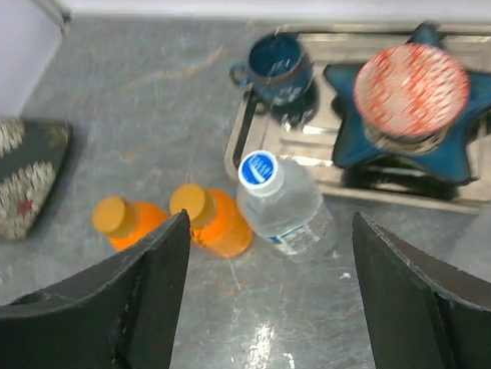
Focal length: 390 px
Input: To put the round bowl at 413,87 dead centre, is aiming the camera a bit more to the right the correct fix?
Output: Yes
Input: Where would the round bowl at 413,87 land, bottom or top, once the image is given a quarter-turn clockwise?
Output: Bottom
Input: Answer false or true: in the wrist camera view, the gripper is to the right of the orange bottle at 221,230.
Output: True
